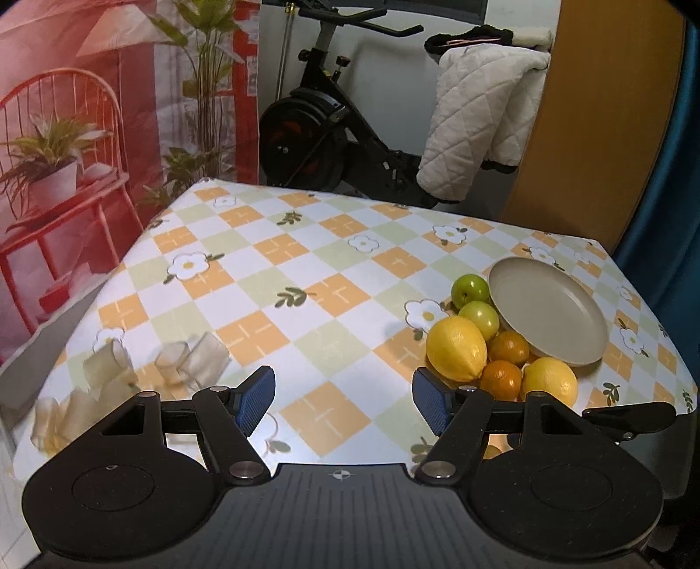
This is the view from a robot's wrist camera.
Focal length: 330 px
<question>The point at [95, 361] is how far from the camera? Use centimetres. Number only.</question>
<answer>23.6</answer>
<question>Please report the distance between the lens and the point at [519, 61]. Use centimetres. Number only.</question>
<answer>60.8</answer>
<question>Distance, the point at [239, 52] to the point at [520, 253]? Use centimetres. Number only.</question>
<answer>98.0</answer>
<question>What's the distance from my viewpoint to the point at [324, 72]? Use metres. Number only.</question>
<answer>1.030</answer>
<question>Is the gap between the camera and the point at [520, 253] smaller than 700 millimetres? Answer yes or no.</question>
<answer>Yes</answer>
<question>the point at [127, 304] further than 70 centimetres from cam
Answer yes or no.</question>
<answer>No</answer>
